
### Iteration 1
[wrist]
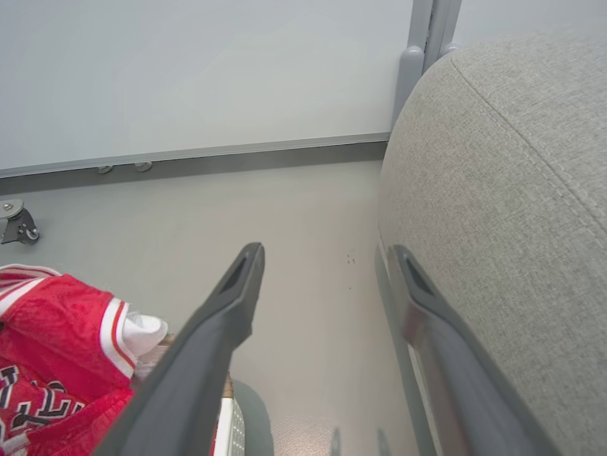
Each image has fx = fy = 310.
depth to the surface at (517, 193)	17.0 cm
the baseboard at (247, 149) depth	66.4 cm

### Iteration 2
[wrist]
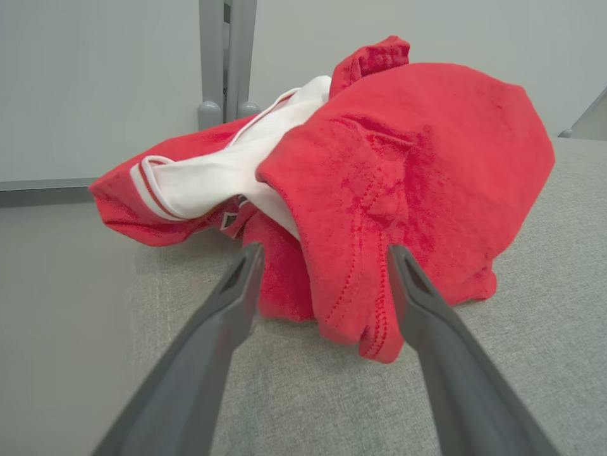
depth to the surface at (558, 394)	15.3 cm
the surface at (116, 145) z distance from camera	56.4 cm
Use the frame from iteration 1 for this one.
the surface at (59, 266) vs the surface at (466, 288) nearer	the surface at (466, 288)
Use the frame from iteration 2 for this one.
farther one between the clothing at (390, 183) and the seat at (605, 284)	the seat

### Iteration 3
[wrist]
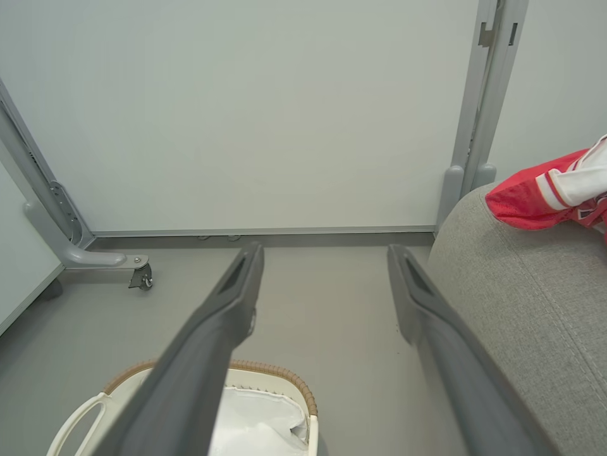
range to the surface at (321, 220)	80.1 cm
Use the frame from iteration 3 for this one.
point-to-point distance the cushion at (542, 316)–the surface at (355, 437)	36.6 cm
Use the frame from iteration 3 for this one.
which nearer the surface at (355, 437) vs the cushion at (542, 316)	the cushion at (542, 316)
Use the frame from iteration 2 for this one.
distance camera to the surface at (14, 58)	43.7 cm
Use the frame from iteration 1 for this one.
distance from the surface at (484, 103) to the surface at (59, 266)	71.1 cm
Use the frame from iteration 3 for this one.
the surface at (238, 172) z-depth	75.5 cm
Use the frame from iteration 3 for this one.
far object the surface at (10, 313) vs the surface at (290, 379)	the surface at (10, 313)
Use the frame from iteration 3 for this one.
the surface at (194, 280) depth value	82.3 cm
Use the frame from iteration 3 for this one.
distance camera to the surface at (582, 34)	52.1 cm
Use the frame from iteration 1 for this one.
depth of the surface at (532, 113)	18.7 cm
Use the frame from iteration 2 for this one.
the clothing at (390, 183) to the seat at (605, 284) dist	22.3 cm
